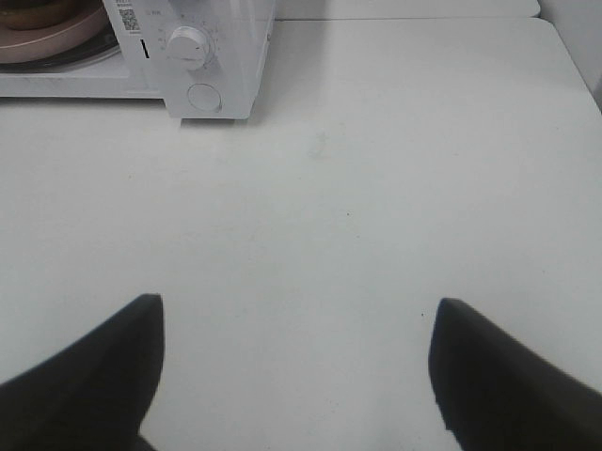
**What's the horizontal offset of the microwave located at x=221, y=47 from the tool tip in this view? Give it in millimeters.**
Left by 68 mm.

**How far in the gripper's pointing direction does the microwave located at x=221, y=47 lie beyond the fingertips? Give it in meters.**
0.38 m.

